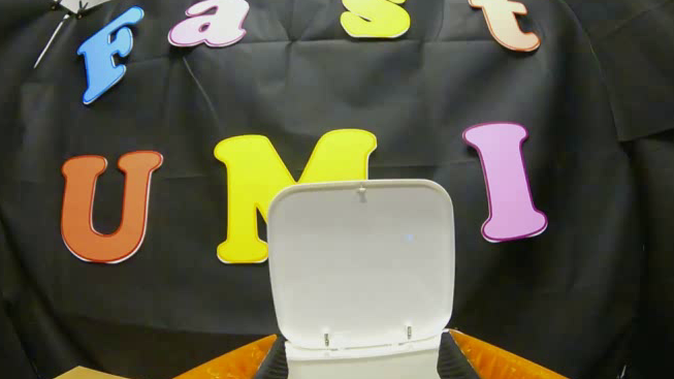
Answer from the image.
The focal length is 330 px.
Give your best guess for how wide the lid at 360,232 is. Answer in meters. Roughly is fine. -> Approximately 0.18 m.
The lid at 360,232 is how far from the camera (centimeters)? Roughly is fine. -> Approximately 30 cm.
